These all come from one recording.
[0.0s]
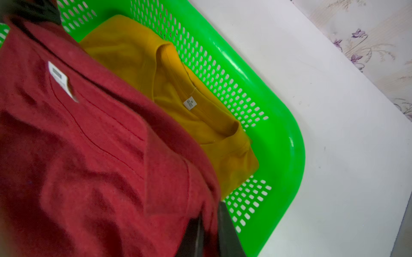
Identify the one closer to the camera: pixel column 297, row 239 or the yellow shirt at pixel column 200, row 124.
Pretty sure it's the yellow shirt at pixel column 200, row 124.

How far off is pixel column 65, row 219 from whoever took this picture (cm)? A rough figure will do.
About 13 cm from the camera.

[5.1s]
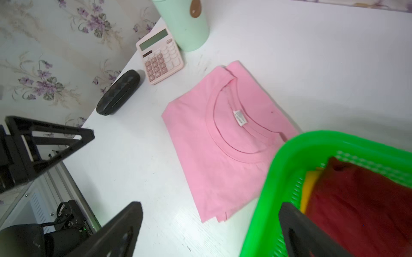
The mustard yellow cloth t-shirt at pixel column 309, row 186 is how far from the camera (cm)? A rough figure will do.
That's 22 cm.

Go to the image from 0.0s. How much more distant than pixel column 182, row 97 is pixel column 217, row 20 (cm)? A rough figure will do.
8 cm more distance.

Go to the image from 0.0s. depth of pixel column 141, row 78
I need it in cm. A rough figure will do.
About 20 cm from the camera.

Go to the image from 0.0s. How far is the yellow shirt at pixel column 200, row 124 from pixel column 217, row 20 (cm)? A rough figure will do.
Close to 21 cm.

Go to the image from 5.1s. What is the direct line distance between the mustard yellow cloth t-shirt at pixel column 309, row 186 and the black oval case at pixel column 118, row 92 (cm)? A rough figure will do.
Just about 48 cm.

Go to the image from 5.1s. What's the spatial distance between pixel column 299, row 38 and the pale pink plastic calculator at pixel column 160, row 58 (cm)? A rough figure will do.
~35 cm

